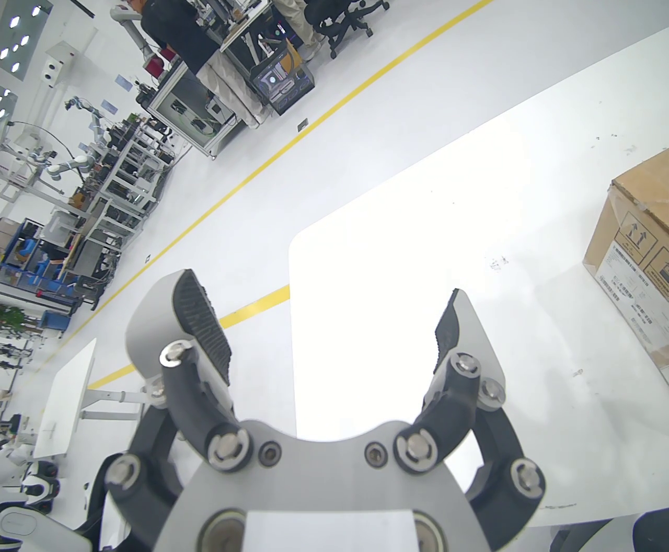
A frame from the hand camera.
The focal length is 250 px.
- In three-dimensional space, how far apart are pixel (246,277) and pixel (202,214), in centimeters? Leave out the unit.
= 136.5
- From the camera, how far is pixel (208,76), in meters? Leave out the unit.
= 2.191
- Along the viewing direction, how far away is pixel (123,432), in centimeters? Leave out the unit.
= 193.8
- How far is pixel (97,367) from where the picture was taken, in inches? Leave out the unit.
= 114.5
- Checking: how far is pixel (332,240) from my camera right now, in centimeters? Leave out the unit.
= 57.7
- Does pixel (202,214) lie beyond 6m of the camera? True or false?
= false
